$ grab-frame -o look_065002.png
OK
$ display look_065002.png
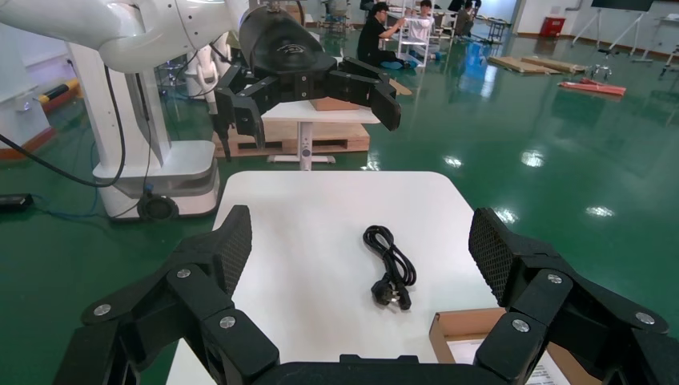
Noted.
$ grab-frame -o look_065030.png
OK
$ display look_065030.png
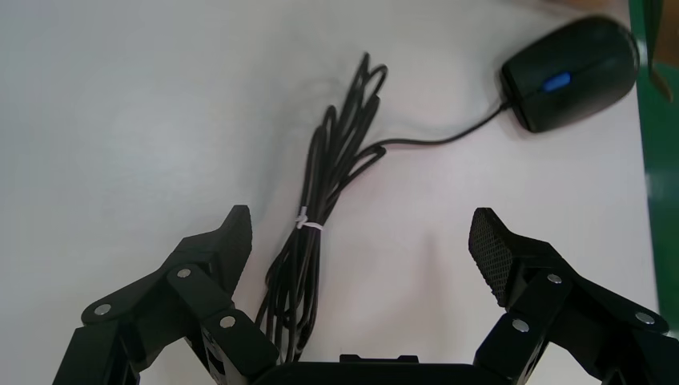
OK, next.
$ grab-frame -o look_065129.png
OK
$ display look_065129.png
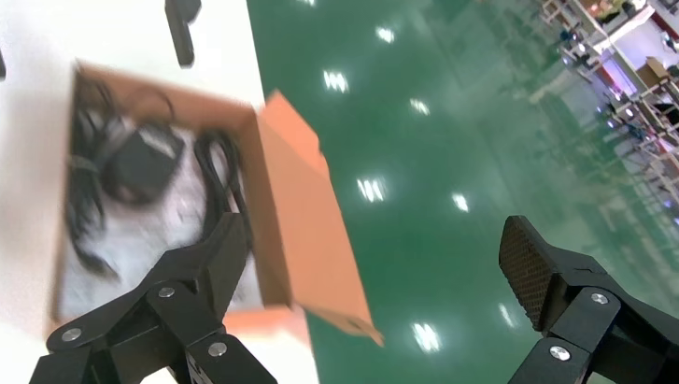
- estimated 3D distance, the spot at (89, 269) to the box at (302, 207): 20.7 cm
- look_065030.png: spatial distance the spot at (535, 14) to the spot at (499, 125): 8.4 cm
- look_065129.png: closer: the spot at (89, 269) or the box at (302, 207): the spot at (89, 269)
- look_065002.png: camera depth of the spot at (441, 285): 58.5 cm
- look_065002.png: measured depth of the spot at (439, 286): 58.3 cm
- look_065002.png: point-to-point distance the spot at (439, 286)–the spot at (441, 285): 0.5 cm
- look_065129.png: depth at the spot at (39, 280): 29.8 cm
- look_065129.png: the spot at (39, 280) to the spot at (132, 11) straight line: 33.7 cm
